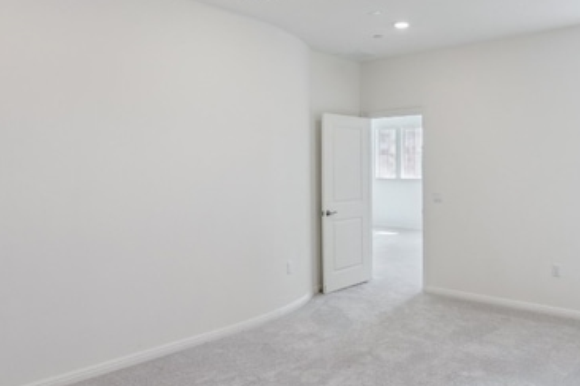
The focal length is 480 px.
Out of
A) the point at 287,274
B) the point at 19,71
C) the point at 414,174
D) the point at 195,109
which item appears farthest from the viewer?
the point at 414,174

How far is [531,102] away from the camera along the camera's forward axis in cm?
455

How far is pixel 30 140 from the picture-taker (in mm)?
3349

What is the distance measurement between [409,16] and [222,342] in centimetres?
327

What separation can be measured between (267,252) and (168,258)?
1037 mm

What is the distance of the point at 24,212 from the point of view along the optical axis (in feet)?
11.0

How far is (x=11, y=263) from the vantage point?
3312 mm

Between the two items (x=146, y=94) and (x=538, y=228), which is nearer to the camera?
(x=146, y=94)

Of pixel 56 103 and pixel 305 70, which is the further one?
pixel 305 70

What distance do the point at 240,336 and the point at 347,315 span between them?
1.09 meters

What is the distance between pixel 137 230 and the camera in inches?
151

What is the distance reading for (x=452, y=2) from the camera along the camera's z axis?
372 cm

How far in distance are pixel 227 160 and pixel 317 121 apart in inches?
62.5

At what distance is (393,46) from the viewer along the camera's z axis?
5.24m

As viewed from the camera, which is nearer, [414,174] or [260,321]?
[260,321]

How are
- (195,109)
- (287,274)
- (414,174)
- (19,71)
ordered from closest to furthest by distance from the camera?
(19,71)
(195,109)
(287,274)
(414,174)

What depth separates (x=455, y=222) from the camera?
525 centimetres

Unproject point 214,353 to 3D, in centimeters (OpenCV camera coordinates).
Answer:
(-57, 127, 397)

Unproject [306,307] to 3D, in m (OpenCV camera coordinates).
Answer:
(0.20, 1.20, 5.11)

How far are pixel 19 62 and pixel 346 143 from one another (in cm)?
341

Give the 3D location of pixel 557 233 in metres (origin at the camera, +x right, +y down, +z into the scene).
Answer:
(2.65, 0.41, 4.43)

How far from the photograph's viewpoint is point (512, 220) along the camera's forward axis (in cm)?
476

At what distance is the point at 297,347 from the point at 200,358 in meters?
0.75
